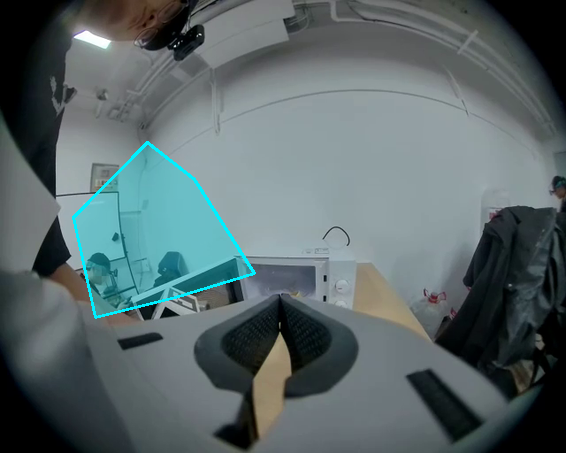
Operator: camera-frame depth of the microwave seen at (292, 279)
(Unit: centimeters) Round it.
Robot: 63 cm
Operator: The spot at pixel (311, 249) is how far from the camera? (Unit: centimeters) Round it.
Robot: 48 cm
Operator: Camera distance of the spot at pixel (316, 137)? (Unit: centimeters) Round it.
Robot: 83 cm
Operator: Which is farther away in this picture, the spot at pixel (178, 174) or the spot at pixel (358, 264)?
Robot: the spot at pixel (178, 174)
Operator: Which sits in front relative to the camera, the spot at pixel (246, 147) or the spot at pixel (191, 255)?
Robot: the spot at pixel (246, 147)
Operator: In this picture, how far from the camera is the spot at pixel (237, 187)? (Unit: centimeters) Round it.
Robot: 103 cm
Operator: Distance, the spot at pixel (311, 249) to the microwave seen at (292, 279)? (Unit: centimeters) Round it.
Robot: 24 cm
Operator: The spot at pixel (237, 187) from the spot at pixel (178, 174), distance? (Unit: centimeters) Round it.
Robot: 84 cm
